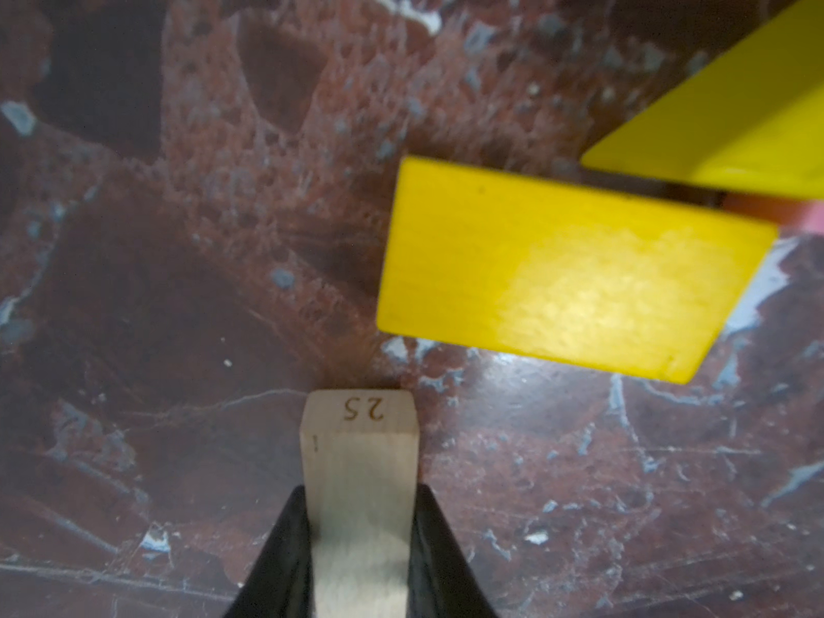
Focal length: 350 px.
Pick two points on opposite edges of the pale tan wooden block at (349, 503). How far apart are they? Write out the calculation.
Real size: about 2.4 cm
Edge pixels: (307, 503), (413, 503)
Size in the image = 413 - 307 = 106 px
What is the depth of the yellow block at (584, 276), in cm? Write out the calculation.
Real size: about 6.0 cm
Edge pixels: (389, 242), (734, 303)
Size in the image = sqrt((734 - 389)^2 + (303 - 242)^2) = 350 px
Distance from the camera = focal length * real size / size in the image = 350 * 6.0 / 350 = 6.0 cm
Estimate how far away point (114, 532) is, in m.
0.118
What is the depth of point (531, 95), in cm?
6.1
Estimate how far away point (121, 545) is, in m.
0.121
